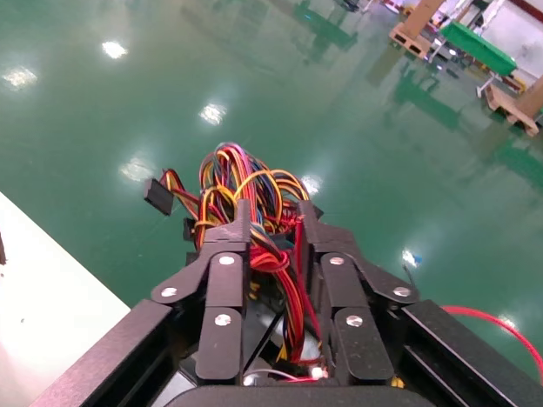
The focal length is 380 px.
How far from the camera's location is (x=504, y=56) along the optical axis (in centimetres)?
529.2

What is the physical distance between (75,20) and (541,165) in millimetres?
5309

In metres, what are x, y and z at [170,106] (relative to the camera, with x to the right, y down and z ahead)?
(-0.606, -0.583, 2.253)

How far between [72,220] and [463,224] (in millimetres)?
2712

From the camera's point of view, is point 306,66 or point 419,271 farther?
point 306,66

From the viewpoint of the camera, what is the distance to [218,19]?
11.490ft

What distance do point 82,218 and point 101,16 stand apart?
5.999 feet

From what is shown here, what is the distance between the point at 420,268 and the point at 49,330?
2199 mm

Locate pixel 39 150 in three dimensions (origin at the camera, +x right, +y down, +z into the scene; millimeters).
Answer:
(-1010, -233, 1591)

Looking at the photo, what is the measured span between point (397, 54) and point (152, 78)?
4224 mm

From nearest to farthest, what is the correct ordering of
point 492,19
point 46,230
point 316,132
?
1. point 46,230
2. point 316,132
3. point 492,19

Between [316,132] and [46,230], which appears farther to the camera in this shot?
[316,132]

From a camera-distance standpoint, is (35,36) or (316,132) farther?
(316,132)

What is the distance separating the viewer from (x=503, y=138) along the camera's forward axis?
492.3 centimetres

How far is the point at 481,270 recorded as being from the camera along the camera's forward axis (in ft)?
8.656

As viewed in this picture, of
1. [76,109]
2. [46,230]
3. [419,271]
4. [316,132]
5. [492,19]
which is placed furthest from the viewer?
[492,19]

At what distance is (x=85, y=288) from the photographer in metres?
0.591

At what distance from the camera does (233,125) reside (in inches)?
95.43

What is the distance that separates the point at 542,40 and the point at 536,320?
548.6 centimetres

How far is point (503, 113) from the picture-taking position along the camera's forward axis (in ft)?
18.438

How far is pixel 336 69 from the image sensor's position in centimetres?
400.2

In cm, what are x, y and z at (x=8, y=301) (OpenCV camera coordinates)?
(-38.0, 14.1, 52.1)

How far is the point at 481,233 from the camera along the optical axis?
3.007m
